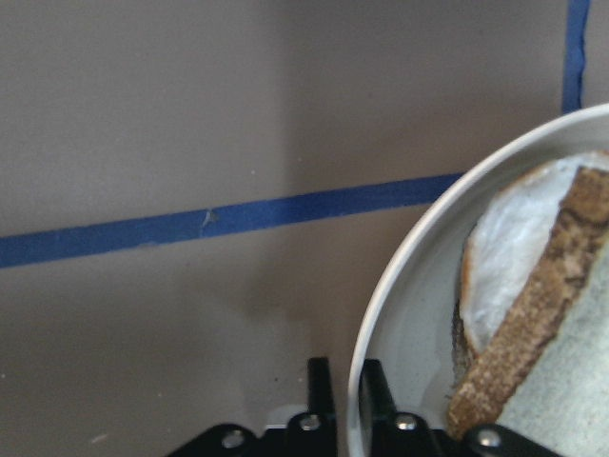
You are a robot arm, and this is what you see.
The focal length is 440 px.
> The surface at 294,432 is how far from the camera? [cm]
Around 11.0 centimetres.
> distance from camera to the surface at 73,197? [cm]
Roughly 13.7 centimetres from the viewpoint.
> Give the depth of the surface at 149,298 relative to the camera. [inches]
Its depth is about 5.9 inches.
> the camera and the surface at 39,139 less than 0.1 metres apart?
no
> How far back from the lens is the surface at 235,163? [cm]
The camera is 14.5 centimetres from the surface at 235,163.
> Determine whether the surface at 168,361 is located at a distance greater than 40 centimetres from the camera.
no
